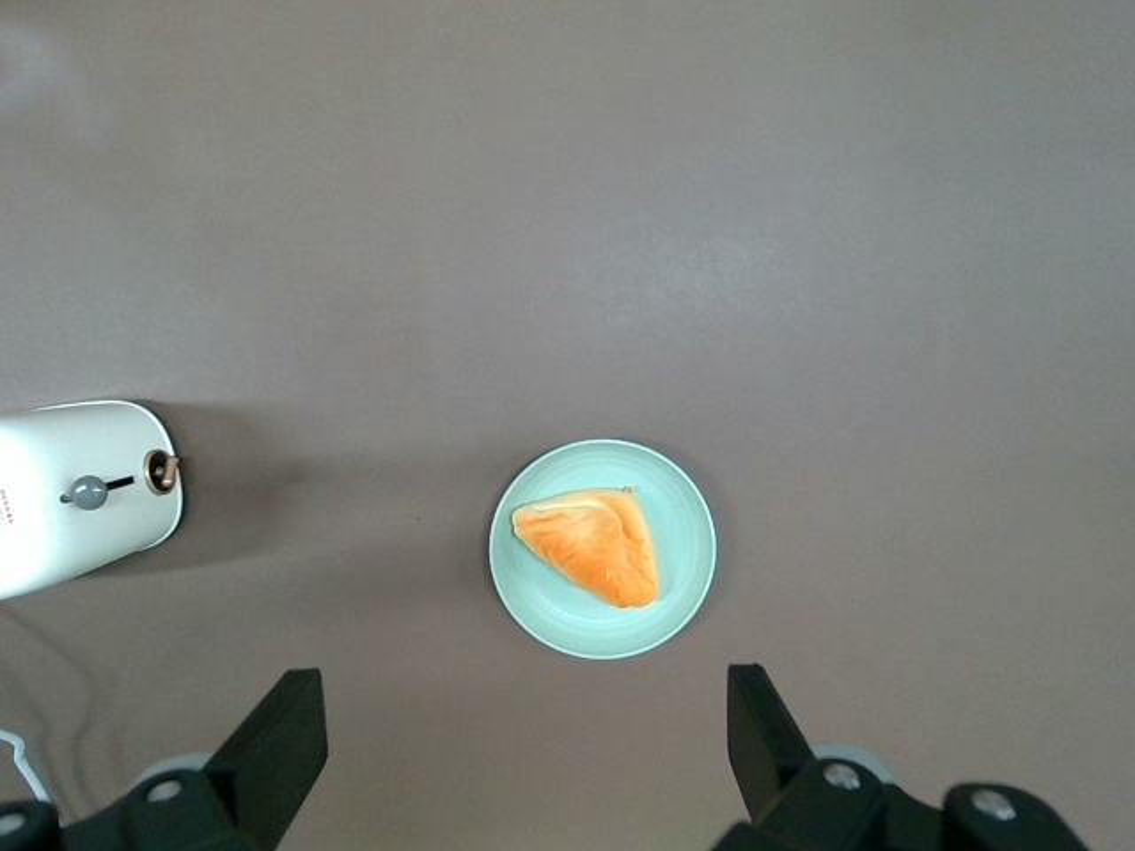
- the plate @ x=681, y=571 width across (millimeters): 201
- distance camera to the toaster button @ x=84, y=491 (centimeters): 47.8
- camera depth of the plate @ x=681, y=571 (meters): 0.616
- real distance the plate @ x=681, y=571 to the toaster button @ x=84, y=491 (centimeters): 47.1
